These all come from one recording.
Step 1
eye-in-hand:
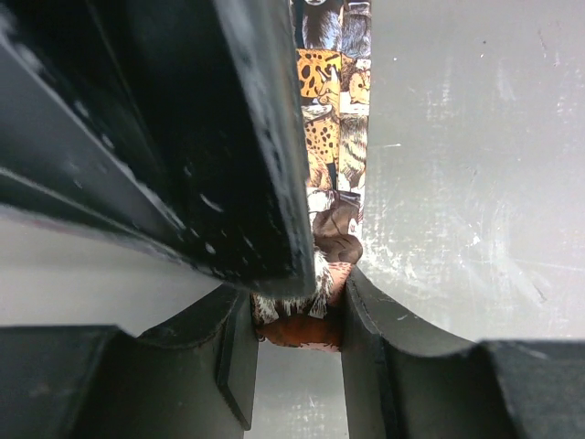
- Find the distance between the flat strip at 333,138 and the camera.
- 5.0 inches.
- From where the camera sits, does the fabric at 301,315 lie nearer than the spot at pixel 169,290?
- Yes.
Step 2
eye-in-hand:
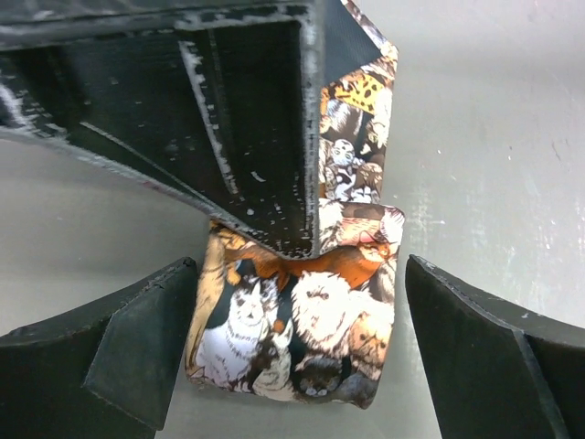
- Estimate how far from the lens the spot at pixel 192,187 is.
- 3.8 inches.
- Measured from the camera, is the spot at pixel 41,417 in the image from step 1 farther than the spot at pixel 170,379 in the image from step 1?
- No.
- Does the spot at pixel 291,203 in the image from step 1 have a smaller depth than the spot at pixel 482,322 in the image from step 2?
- Yes.
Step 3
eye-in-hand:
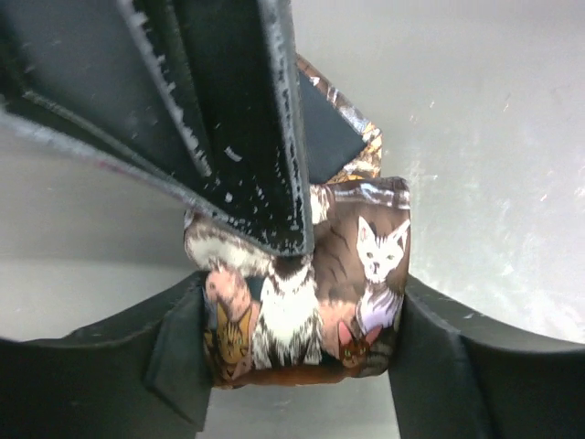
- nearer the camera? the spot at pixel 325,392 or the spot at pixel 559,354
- The spot at pixel 559,354.
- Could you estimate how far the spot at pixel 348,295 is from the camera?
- 4.0 inches.
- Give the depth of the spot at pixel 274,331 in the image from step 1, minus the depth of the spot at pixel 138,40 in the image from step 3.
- 2.0 inches.
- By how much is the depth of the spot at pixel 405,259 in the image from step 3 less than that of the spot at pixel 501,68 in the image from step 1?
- 1.6 inches.
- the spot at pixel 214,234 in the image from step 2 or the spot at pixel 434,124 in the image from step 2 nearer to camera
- The spot at pixel 214,234 in the image from step 2.
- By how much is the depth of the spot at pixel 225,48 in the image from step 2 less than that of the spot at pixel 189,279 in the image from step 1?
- 3.4 inches.
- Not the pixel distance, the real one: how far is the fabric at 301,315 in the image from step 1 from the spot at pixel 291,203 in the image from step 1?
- 2.6 inches.
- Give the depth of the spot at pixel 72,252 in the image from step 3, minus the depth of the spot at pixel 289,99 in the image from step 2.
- 3.0 inches.
